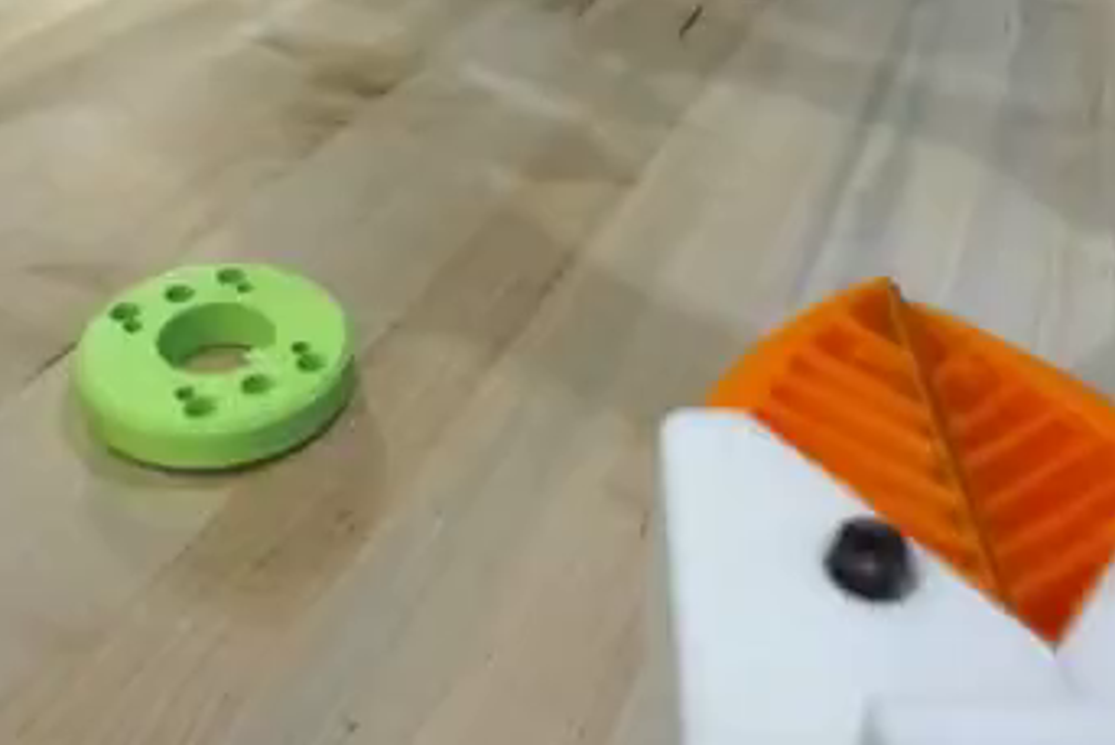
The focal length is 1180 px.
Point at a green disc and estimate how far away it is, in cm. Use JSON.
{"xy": [212, 365], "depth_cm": 40.7}
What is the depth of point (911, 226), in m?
0.53
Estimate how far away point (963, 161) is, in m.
0.58
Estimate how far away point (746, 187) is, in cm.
54.3
